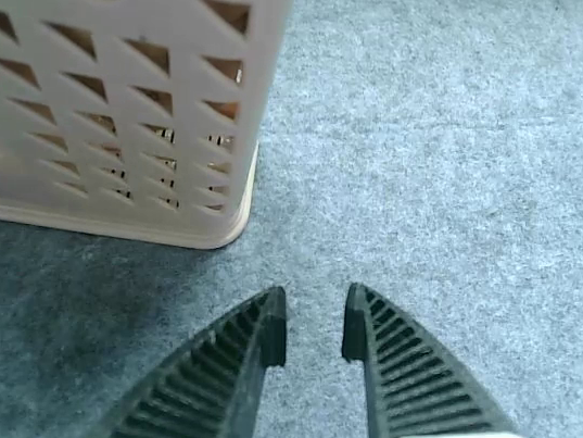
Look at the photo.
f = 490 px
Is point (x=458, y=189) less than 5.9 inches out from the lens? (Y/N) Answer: N
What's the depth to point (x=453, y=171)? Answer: ~9.8 inches
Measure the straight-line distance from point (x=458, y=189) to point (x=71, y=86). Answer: ~7.3 inches
